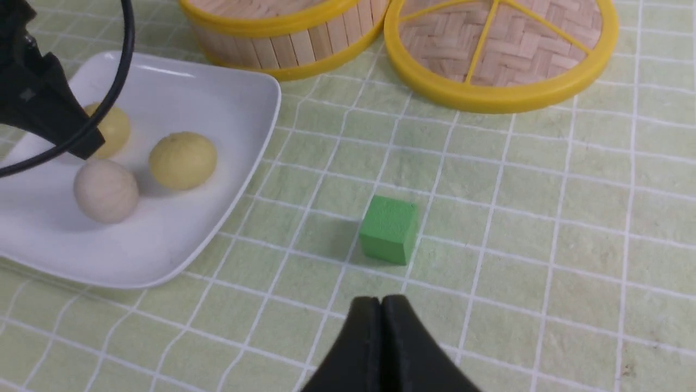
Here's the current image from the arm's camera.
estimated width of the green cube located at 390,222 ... 42 mm
